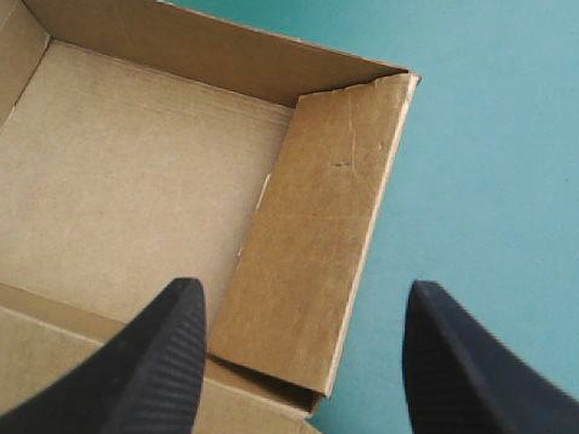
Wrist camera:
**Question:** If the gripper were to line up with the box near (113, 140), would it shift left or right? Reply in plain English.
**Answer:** My answer: left.

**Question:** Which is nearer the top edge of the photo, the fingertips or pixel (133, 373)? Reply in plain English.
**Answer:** The fingertips are nearer the top of the photo than pixel (133, 373).

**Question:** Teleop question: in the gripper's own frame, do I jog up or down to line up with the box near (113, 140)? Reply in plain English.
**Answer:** It's down.

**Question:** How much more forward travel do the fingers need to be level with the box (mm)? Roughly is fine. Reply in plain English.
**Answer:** Approximately 317 mm.

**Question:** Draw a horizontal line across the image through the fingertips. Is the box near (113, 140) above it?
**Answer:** Yes.

